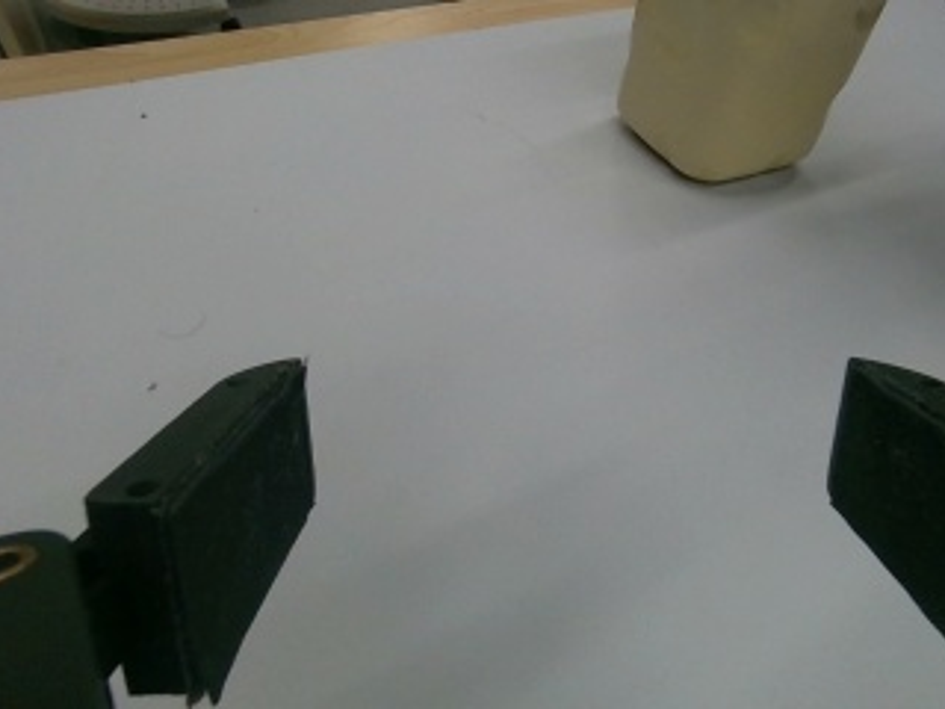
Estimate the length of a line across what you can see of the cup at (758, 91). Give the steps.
True span: about 9.8 cm
Edge pixels: (621, 91), (840, 91)
Apparent span = 840 - 621 = 219 px
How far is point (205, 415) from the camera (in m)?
0.078
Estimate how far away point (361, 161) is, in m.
0.298
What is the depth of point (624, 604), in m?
0.169
